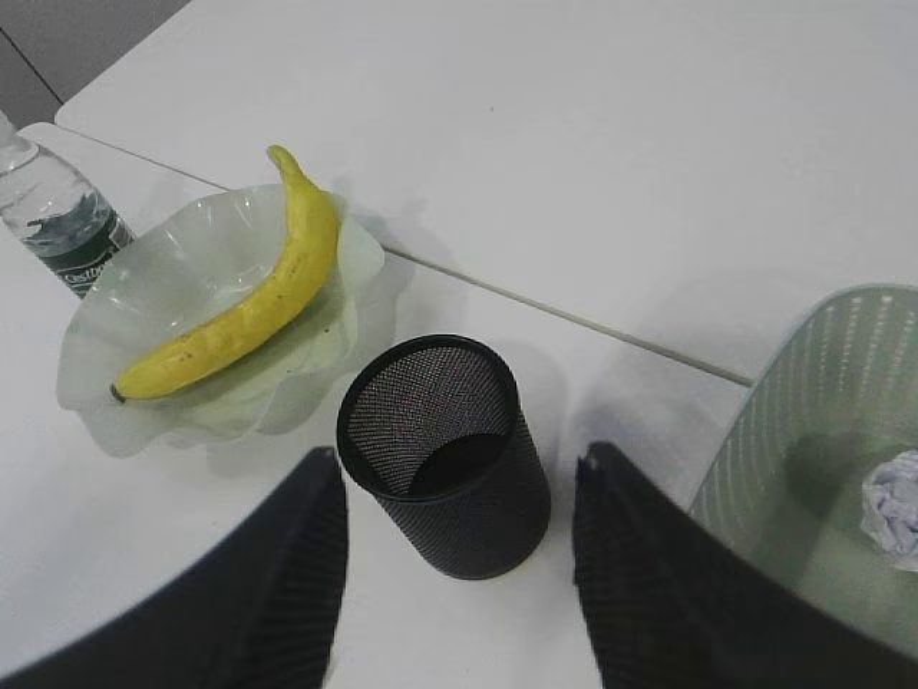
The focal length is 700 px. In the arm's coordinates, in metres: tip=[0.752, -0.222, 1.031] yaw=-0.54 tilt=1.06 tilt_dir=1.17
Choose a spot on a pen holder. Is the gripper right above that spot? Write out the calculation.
Pen holder: pixel (448, 474)
Spot straight below the gripper: (578, 687)
Error right in the picture ≈ -0.060 m
Error up in the picture ≈ 0.108 m
Picture right, in the arm's axes = (cos(yaw), sin(yaw)) = (cos(-0.54), sin(-0.54)) = (0.858, -0.514)
Picture up, in the arm's axes = (-sin(yaw), cos(yaw)) = (0.514, 0.858)
Move = error right × picture right + error up × picture up = -0.060 × (0.858, -0.514) + 0.108 × (0.514, 0.858) = (0.004, 0.124) m
New position = tip + move = (0.752, -0.222) + (0.004, 0.124) = (0.756, -0.098) m
Length of the move = √(0.004² + 0.124²) = 0.124 m
Lined up (within 0.02 m)? 0.124 ≥ 0.02, so no
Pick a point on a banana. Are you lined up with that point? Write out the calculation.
Banana: pixel (244, 309)
Spot straight below the gripper: (578, 687)
Error right in the picture ≈ -0.194 m
Error up in the picture ≈ 0.231 m
Picture right, in the arm's axes = (cos(yaw), sin(yaw)) = (cos(-0.54), sin(-0.54)) = (0.858, -0.514)
Picture up, in the arm's axes = (-sin(yaw), cos(yaw)) = (0.514, 0.858)
Move = error right × picture right + error up × picture up = -0.194 × (0.858, -0.514) + 0.231 × (0.514, 0.858) = (-0.048, 0.298) m
New position = tip + move = (0.752, -0.222) + (-0.048, 0.298) = (0.704, 0.076) m
Length of the move = √((-0.048)² + 0.298²) = 0.302 m
Lined up (within 0.02 m)? 0.302 ≥ 0.02, so no
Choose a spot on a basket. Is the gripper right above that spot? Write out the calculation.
Basket: pixel (803, 431)
Spot straight below the gripper: (578, 687)
Error right in the picture ≈ 0.125 m
Error up in the picture ≈ 0.106 m
Picture right, in the arm's axes = (cos(yaw), sin(yaw)) = (cos(-0.54), sin(-0.54)) = (0.858, -0.514)
Picture up, in the arm's axes = (-sin(yaw), cos(yaw)) = (0.514, 0.858)
Move = error right × picture right + error up × picture up = 0.125 × (0.858, -0.514) + 0.106 × (0.514, 0.858) = (0.162, 0.027) m
New position = tip + move = (0.752, -0.222) + (0.162, 0.027) = (0.914, -0.195) m
Length of the move = √(0.162² + 0.027²) = 0.164 m
Lined up (within 0.02 m)? 0.164 ≥ 0.02, so no
